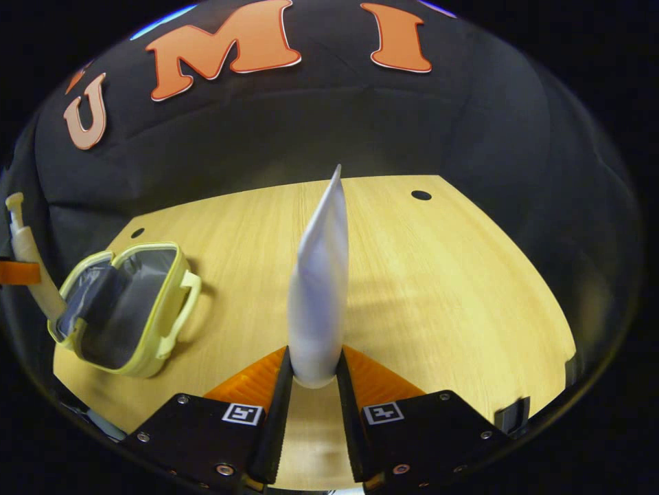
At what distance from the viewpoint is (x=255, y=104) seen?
0.392 metres

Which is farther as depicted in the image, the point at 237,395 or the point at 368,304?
the point at 368,304

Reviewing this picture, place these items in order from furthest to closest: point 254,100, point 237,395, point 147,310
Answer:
1. point 254,100
2. point 147,310
3. point 237,395

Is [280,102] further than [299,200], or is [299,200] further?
[299,200]

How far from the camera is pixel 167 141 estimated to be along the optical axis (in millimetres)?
401

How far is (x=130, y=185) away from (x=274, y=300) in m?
0.662

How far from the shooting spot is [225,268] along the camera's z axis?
1.262ft

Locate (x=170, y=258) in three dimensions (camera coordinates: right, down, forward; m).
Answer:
(-0.309, 0.022, 0.348)

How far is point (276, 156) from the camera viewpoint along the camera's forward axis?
52.8 cm

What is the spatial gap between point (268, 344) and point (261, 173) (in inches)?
19.85

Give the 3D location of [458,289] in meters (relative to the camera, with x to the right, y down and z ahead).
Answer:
(0.217, 0.077, 0.317)

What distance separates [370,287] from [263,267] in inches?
7.50

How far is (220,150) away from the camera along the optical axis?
477mm

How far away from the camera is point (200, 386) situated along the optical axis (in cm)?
20.5

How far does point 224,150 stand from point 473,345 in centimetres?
70.2

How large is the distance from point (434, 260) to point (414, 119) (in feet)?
1.400

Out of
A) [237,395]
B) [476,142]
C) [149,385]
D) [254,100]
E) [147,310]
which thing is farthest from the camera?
[476,142]

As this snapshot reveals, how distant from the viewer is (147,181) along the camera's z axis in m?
0.478

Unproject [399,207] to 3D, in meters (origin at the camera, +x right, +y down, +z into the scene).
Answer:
(0.171, -0.110, 0.504)

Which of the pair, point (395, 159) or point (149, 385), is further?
point (395, 159)

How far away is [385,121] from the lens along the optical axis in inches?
18.54

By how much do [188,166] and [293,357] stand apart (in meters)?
0.629

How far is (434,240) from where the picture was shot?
1.348 feet
